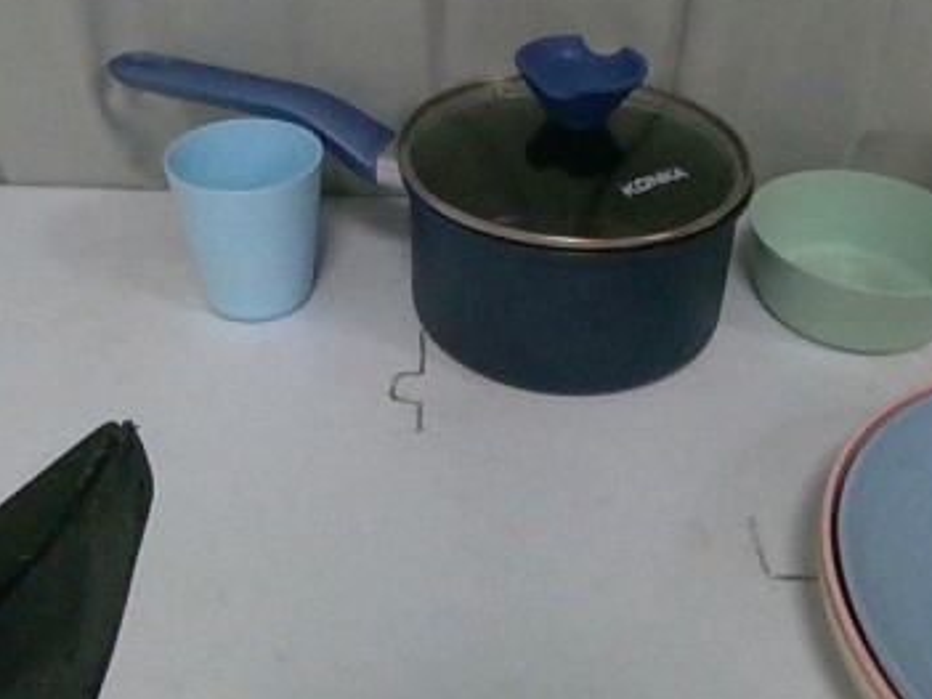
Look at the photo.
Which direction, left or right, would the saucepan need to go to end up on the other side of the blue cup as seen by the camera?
left
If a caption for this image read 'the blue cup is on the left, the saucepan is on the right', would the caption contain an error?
no
